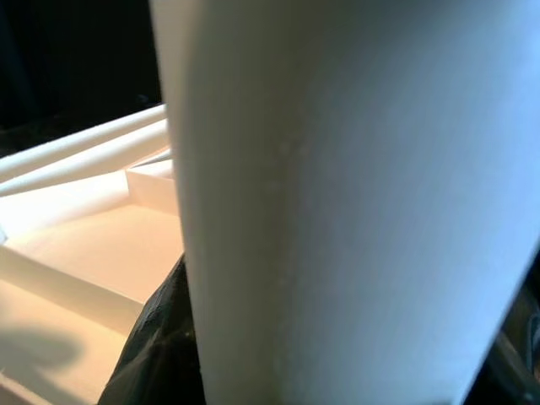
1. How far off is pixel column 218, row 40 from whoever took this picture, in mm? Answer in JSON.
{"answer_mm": 45}
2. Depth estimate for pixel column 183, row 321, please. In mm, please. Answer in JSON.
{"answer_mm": 64}
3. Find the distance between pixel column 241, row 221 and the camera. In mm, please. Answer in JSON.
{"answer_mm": 52}
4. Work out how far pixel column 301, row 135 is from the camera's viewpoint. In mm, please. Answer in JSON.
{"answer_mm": 44}
